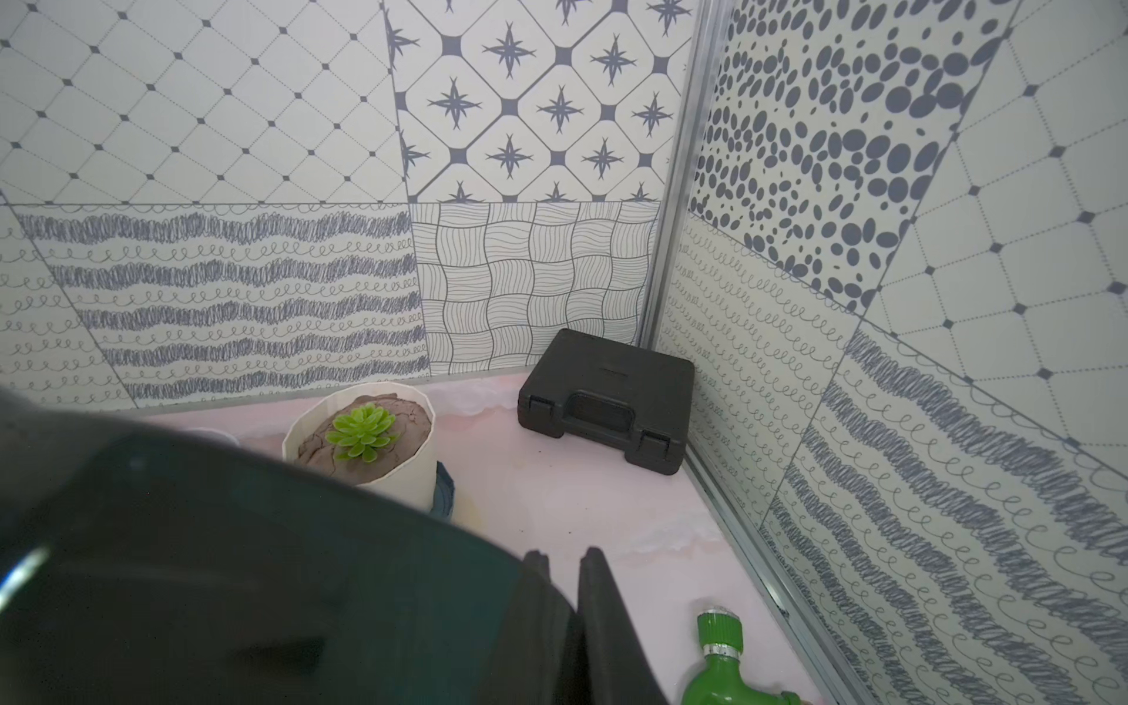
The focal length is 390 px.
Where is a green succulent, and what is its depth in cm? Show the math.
Pixel: (362, 434)
Endpoints: (353, 410), (374, 460)
Apparent size = sqrt((374 - 353)**2 + (460 - 410)**2) = 54 px
True size ~ 5.1 cm
Depth = focal length * true size / apparent size = 390 * 5.1 / 54 = 36.8 cm
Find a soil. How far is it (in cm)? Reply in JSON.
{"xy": [405, 424], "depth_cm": 42.1}
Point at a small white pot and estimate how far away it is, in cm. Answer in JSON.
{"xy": [409, 483], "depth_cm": 37.1}
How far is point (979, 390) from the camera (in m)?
0.284
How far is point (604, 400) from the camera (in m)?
0.550
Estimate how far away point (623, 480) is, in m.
0.519
